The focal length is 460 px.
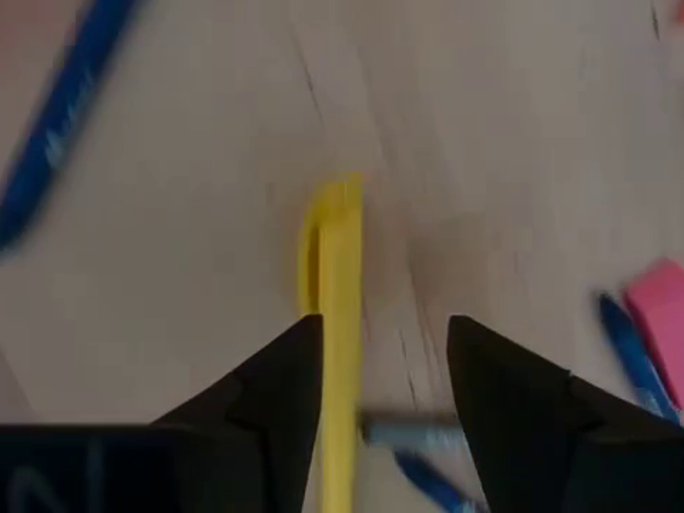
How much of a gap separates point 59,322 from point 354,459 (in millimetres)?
92

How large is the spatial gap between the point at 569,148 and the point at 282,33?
87mm

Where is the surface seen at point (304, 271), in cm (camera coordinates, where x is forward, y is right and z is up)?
(12.7, -1.0, -0.4)

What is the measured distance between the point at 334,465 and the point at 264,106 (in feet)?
0.34

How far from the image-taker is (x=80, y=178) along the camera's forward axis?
11.5 cm

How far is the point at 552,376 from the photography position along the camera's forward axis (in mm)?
73

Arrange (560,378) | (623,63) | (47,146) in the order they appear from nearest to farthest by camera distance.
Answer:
1. (560,378)
2. (47,146)
3. (623,63)

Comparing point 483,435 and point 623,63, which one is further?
point 623,63

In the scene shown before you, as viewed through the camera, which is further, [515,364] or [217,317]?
[217,317]

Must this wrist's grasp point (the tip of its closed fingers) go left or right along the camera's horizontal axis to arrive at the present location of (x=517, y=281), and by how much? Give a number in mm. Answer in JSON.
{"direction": "right", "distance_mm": 41}

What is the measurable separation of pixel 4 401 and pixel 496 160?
0.489 ft

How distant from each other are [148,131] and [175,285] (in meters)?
0.04

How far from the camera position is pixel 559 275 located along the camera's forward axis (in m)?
0.14

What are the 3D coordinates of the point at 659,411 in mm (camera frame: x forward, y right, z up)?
(155, 110, -53)

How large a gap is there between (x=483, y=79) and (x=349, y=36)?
1.51 inches

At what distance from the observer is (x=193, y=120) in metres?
0.12

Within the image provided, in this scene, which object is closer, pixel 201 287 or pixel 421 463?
pixel 201 287

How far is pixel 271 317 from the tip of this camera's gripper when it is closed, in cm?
3.8

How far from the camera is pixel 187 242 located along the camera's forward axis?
122mm

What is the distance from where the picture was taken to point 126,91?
4.42 inches

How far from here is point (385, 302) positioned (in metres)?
0.13

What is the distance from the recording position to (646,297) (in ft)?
0.48

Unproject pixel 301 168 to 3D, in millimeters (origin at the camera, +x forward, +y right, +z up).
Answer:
(122, -11, 23)

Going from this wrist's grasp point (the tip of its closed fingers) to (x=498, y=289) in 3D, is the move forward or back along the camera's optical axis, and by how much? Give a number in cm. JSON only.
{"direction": "forward", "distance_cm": 3.0}

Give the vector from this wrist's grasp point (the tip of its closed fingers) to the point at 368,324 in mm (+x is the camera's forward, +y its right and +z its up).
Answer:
(25, -5, 0)

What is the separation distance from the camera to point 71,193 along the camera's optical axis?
0.377 feet

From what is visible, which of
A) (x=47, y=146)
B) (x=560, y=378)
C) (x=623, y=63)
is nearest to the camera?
(x=560, y=378)
